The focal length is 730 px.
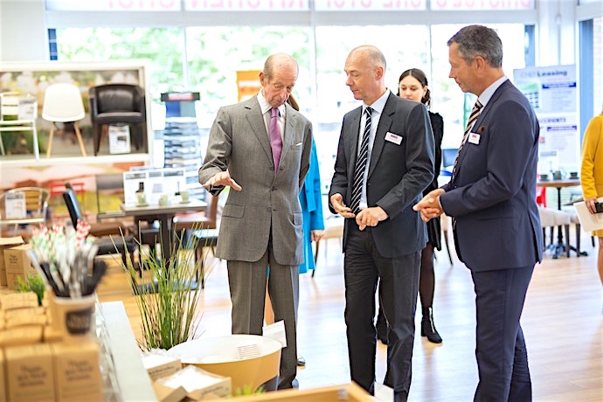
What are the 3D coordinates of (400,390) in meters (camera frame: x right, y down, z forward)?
(0.47, 0.90, 3.48)

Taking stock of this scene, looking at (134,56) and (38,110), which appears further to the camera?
(134,56)

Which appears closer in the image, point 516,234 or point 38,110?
point 516,234

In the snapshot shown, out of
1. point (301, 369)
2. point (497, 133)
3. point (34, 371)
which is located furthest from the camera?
point (301, 369)

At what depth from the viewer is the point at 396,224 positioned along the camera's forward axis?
348 cm

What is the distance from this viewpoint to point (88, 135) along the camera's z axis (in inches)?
343

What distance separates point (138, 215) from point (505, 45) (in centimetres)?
725

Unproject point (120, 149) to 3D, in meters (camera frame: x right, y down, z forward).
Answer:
(-2.10, -0.60, 8.48)

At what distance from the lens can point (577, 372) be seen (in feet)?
14.0

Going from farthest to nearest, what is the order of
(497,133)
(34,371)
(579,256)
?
(579,256) → (497,133) → (34,371)

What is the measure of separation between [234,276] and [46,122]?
5.80 metres

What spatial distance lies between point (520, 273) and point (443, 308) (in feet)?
10.1

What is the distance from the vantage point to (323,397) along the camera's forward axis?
5.46 feet

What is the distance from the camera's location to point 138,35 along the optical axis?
10.3m

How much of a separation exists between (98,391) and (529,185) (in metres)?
2.08

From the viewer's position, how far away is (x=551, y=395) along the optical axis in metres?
3.92

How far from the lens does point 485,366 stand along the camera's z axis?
3.03 meters

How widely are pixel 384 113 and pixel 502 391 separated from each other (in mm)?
1375

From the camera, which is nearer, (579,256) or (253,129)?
(253,129)

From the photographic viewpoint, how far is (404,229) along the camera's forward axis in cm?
349

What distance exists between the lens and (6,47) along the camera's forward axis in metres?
9.59

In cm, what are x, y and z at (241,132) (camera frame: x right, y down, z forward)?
(-29, -33, 355)

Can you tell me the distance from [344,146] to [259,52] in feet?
24.2
